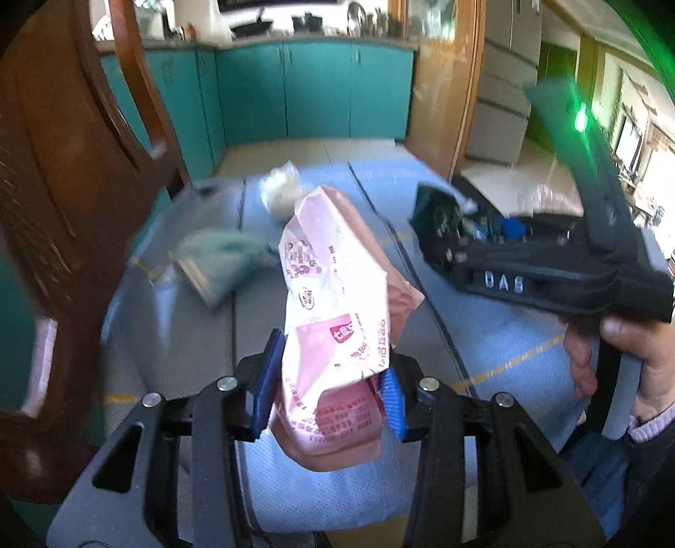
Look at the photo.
| the crumpled pink printed plastic wrapper at [338, 321] depth value | 10 cm |
| depth reading for the point at [315, 465] | 9 cm |
| range to the point at [404, 316] | 12 cm |
| the point at [170, 217] camera depth | 27 cm |
| est. distance the point at [404, 316] to the point at [475, 196] | 141 cm |
| depth of the point at [475, 196] | 121 cm |
| farthest of the point at [268, 286] and the point at [368, 200] | the point at [368, 200] |
